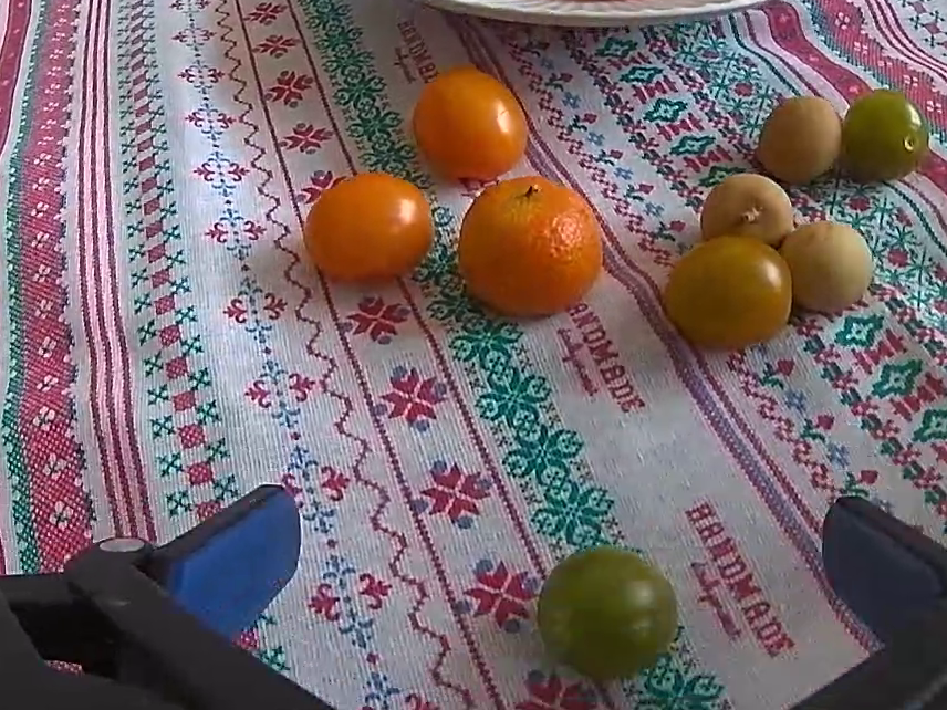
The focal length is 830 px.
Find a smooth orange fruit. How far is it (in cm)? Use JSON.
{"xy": [528, 238], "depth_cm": 20.4}
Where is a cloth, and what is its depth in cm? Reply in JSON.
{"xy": [18, 307], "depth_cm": 21.8}
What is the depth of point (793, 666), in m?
0.16
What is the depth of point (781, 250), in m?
0.21
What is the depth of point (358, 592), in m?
0.17
